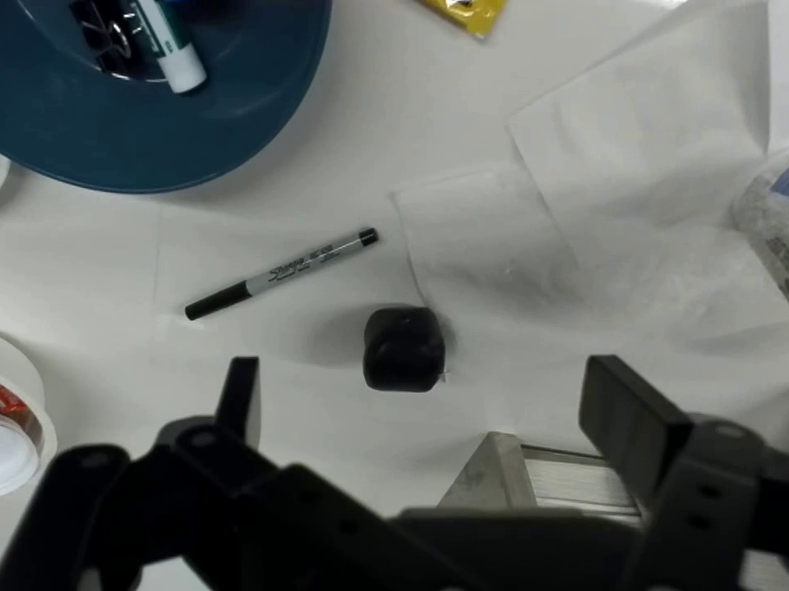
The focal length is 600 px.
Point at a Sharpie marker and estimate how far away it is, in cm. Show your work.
Position in the image: (280, 275)
Edges: (184, 315), (377, 233)
Size in pixels = √((377 - 184)² + (315 - 233)²) = 210 px
True size ≈ 14.0 cm
Depth = focal length × true size / size in pixels = 600 × 14.0 / 210 = 40.0 cm
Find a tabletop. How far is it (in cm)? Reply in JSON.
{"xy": [94, 280], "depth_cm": 39.5}
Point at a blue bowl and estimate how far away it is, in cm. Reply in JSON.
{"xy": [52, 107], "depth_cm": 29.2}
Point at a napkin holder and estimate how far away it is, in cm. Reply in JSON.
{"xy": [495, 481], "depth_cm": 44.9}
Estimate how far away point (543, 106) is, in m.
0.31
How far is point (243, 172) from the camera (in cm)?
34.0
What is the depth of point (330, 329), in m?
0.42
